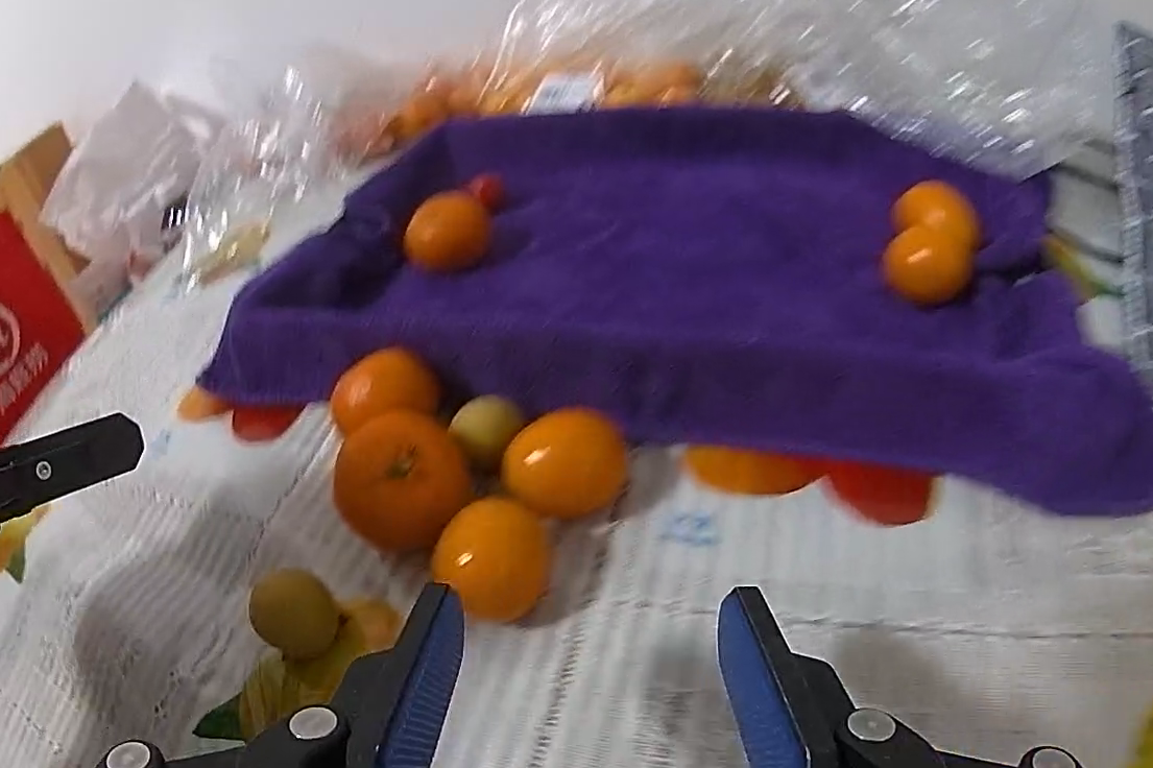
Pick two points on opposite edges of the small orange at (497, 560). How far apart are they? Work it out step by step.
Real size ≈ 3.1 cm
Edges: (454, 518), (537, 600)
Apparent size = √((537 − 454)² + (600 − 518)²) = 117 px
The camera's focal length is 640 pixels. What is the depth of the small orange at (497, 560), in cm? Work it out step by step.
Distance = focal length × real size ÷ apparent size = 640 × 3.1 ÷ 117 = 17.0 cm
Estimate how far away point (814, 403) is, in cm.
18.5
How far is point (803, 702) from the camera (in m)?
0.081
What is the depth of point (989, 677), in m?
0.136
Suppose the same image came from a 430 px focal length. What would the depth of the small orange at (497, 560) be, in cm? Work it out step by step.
Distance = focal length × real size ÷ apparent size = 430 × 3.1 ÷ 117 = 11.4 cm
